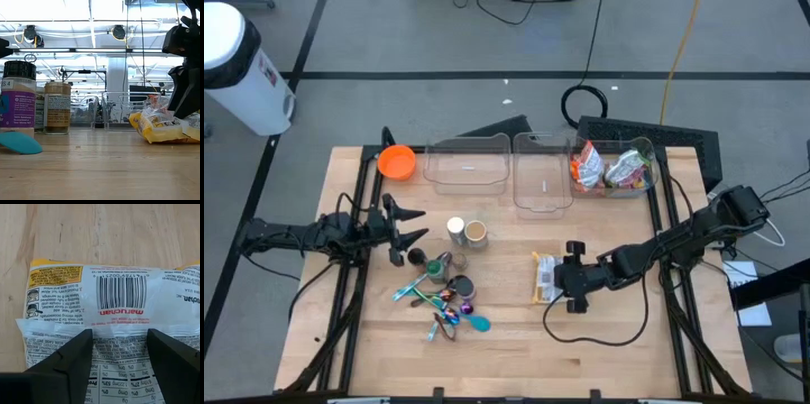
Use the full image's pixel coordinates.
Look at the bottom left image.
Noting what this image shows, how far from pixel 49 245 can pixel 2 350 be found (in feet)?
0.301

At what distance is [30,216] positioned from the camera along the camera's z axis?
0.159 metres

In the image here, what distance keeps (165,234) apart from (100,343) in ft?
0.429

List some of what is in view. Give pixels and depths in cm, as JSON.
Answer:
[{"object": "ramen packet", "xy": [119, 321], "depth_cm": 10.6}]

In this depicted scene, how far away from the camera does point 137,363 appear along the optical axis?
106mm

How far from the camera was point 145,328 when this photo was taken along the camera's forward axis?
0.107 metres

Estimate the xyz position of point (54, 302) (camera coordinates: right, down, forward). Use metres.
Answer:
(-0.028, -0.001, 0.112)

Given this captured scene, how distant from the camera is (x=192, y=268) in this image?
12.1cm

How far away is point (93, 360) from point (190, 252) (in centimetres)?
14.2

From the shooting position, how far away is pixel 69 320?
10.9 centimetres

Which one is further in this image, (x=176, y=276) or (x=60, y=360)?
(x=176, y=276)

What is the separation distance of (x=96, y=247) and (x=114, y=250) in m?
0.017

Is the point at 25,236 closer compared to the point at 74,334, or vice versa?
the point at 74,334

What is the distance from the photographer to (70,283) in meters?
0.112

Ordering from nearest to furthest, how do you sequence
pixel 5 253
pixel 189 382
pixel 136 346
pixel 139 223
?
pixel 189 382, pixel 136 346, pixel 5 253, pixel 139 223

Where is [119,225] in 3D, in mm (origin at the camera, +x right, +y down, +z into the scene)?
(18, -74, 170)

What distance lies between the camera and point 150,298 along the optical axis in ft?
0.356

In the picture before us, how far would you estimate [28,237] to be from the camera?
15.4cm
